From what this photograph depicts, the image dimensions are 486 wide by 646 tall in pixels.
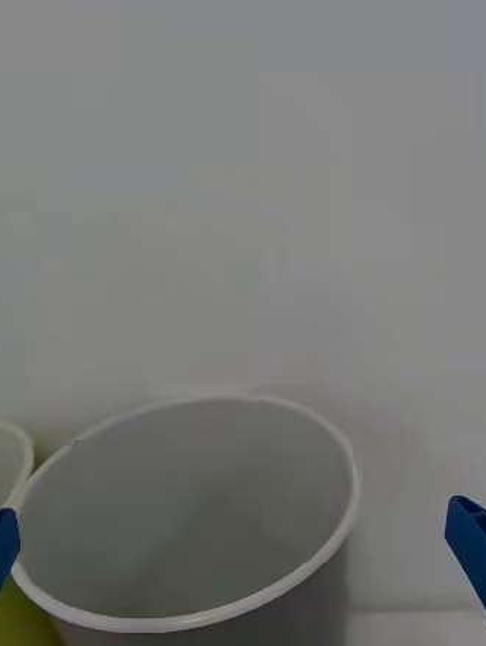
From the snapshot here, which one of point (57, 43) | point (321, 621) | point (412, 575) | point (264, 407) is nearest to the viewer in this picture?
point (321, 621)

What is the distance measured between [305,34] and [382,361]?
0.22 m

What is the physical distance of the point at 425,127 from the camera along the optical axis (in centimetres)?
35.2

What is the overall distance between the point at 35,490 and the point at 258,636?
0.17 meters

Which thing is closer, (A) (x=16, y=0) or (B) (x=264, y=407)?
(A) (x=16, y=0)

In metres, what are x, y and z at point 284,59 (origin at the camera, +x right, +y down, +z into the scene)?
(0.024, -0.154, 0.344)

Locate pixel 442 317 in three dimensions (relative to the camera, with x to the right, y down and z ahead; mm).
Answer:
(136, -3, 396)

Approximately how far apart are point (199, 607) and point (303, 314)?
26.4cm

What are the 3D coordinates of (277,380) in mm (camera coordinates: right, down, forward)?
(25, 43, 424)

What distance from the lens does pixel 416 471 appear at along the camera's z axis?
1.467ft

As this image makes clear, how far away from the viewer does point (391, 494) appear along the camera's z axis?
45.8 cm

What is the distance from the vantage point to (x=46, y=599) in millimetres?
262

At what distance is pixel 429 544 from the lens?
18.70 inches

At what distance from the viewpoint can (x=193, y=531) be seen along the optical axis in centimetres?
45.0

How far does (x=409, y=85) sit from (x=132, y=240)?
7.73 inches

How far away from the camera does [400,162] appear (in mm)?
360

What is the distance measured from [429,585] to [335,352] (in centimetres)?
24.5

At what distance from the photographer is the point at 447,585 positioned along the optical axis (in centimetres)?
49.2

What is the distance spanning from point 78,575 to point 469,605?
1.123 ft

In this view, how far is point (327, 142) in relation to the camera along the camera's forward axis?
359mm

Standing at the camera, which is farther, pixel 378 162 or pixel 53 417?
pixel 53 417

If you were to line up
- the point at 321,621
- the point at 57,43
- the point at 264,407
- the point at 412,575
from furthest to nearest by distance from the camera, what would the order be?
the point at 412,575 → the point at 264,407 → the point at 57,43 → the point at 321,621

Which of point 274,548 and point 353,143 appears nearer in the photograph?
point 353,143
